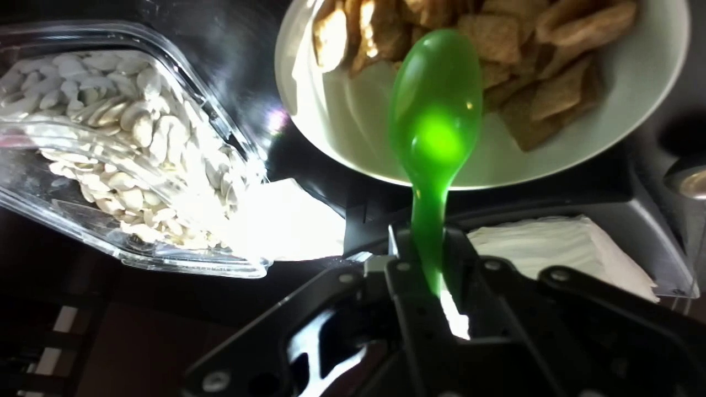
Prompt: Give me the depth of the spot at column 383, row 235. No need to be exact. Use a full sentence.
Response: The spot at column 383, row 235 sits 32 centimetres from the camera.

Prompt: Find the depth of the spot at column 263, row 53. No need to be exact. Use a full sentence.
Response: The camera sees the spot at column 263, row 53 at a depth of 21 centimetres.

Prompt: am i right that the green spoon seen at column 438, row 98 is further from camera than the pale bowl seen at column 358, row 138
Return a boolean.
Response: false

